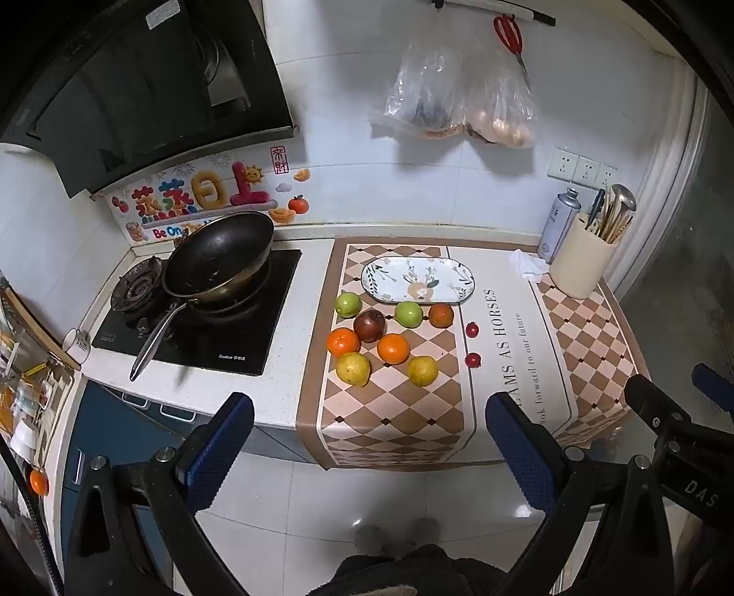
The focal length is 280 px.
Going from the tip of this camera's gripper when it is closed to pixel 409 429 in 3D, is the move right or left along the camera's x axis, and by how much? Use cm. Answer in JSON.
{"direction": "right", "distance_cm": 7.1}

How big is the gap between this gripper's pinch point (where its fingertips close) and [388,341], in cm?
39.9

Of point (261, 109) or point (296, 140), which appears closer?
point (261, 109)

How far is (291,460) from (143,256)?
1043 mm

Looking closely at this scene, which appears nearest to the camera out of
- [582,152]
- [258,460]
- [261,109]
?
[261,109]

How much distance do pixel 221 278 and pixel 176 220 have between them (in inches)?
15.23

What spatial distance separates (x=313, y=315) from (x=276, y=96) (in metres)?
0.491

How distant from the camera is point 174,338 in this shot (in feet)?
1.948

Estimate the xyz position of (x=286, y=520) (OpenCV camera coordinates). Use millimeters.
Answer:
(-351, 891, 919)

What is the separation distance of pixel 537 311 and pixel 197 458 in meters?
0.725

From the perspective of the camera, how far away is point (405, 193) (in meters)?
0.706

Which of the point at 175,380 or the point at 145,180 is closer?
the point at 175,380

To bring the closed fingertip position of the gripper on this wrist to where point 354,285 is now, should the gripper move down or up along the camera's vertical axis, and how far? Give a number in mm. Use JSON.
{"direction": "up", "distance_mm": 98}

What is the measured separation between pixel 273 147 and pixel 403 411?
0.684m

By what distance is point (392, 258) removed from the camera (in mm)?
714

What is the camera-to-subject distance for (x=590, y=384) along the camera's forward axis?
1.553ft

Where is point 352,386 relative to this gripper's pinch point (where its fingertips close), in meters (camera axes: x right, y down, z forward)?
(-0.031, 0.108, 0.389)

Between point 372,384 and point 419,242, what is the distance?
45.6 cm

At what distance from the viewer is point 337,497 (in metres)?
0.994

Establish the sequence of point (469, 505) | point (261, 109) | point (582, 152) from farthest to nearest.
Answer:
point (469, 505) → point (582, 152) → point (261, 109)

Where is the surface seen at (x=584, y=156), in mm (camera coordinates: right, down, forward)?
(600, -431, 520)

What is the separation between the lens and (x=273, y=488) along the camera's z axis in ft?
3.319

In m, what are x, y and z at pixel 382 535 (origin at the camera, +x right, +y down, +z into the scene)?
(0.054, 0.897, 0.863)

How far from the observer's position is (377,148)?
23.92 inches

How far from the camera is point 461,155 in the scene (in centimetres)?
60.0

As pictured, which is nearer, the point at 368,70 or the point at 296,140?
the point at 368,70

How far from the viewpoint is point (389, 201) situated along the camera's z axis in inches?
28.67
